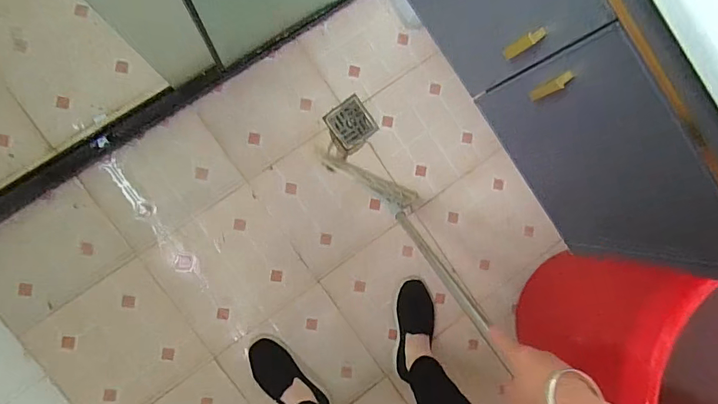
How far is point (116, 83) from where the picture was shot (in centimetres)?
99.2

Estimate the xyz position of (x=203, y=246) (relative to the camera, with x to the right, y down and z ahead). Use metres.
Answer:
(-0.373, 0.107, 1.029)

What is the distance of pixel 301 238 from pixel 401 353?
37.3 centimetres

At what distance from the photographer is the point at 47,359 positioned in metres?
0.940

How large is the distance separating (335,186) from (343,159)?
0.074 meters

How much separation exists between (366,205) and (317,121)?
0.245 m

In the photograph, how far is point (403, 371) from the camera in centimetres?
101.5

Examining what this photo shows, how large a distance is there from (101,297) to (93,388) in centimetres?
20.5

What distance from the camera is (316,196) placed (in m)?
1.055

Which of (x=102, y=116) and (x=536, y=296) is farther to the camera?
(x=536, y=296)

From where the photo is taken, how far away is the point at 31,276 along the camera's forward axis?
0.958 metres

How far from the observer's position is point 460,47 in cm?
62.7

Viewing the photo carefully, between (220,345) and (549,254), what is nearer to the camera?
(220,345)

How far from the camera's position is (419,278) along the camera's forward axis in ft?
3.577

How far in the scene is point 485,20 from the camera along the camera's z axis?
57.4 centimetres

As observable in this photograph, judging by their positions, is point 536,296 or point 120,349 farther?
point 536,296

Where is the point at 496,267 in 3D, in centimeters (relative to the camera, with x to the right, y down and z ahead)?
(36.8, 17.6, 114.6)

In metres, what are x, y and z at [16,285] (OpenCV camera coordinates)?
(-0.763, 0.187, 0.952)

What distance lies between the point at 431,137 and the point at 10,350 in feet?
3.495

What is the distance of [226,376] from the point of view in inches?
40.48

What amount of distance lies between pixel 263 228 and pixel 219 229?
10.5 centimetres
